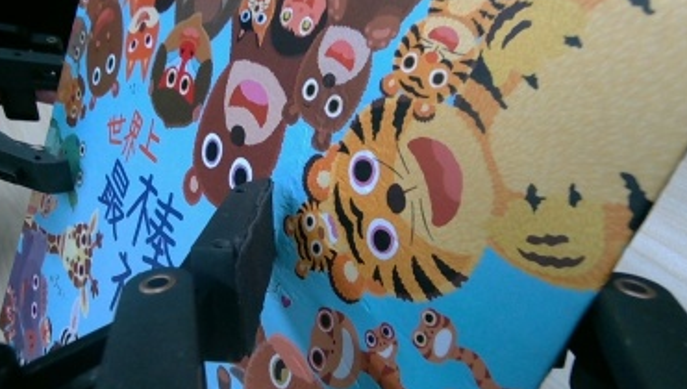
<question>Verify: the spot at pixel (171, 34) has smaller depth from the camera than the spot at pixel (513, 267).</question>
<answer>No</answer>
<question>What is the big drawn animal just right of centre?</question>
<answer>A cartoon tiger</answer>
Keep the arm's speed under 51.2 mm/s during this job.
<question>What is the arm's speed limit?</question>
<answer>The arm's speed limit is 51.2 mm/s.</answer>
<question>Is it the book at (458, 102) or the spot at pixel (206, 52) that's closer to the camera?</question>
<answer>The book at (458, 102)</answer>
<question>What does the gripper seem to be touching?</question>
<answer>A colourful illustrated book</answer>
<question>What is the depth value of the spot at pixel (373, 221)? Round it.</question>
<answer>3 in</answer>
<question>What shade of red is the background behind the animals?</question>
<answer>The background behind the animals is blue, not red.</answer>
